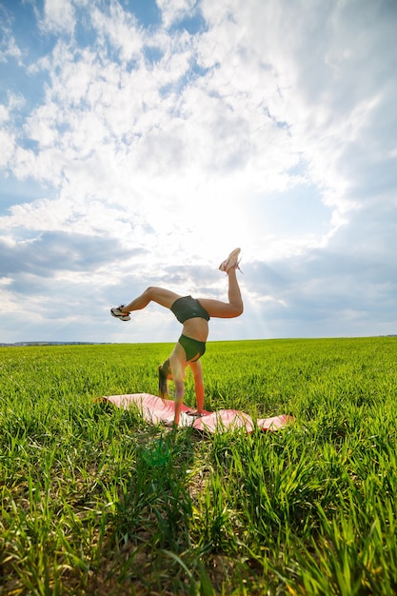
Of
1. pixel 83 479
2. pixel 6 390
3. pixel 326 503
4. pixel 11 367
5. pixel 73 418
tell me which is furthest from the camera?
pixel 11 367

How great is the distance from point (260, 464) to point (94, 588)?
4.24 ft

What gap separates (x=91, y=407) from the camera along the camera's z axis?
13.6 ft

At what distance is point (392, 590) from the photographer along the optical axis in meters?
1.29

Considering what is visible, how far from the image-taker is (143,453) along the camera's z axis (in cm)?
285

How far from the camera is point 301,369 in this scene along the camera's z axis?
845 cm

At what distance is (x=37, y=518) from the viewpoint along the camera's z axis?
1.95 metres

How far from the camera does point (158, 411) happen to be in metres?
4.63

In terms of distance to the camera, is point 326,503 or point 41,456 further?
point 41,456

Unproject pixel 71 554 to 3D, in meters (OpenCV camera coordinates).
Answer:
(-0.67, 1.36, 1.70)

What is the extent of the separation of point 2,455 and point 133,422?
1462 millimetres

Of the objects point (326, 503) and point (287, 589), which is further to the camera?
point (326, 503)

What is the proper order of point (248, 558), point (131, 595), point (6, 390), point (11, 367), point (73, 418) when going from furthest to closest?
point (11, 367) > point (6, 390) > point (73, 418) > point (248, 558) > point (131, 595)

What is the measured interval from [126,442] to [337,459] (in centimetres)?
192

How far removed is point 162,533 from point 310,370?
7117 millimetres

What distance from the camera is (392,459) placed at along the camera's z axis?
2385 millimetres

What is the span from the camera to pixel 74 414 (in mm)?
3832

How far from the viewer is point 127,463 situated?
2703 millimetres

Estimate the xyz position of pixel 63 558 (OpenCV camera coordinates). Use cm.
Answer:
(-76, 147, 180)

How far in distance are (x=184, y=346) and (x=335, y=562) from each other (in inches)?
97.4

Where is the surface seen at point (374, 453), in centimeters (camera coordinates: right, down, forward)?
(158, 139, 287)

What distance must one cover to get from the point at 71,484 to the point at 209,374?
516cm

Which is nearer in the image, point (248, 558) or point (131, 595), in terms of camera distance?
point (131, 595)
